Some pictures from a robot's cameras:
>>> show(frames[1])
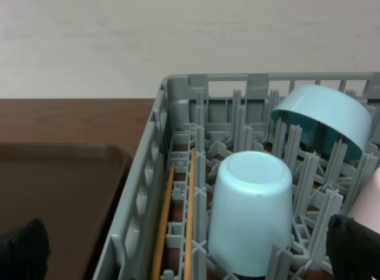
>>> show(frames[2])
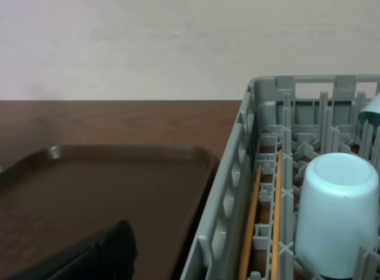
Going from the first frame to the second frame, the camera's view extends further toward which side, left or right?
left

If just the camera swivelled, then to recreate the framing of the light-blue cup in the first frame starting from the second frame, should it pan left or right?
right

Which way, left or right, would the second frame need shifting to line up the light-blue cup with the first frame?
left

